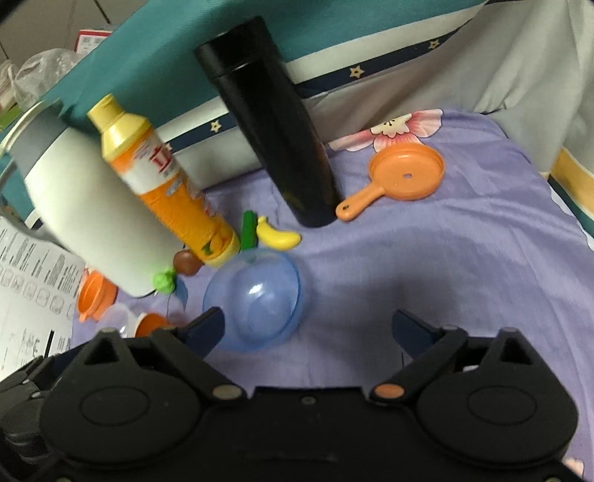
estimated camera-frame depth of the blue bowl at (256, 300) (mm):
288
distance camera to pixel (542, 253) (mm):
197
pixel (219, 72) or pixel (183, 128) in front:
pixel (219, 72)
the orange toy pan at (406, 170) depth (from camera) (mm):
308
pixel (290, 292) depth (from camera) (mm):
274
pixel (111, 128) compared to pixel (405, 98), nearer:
pixel (111, 128)
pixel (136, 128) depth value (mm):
194
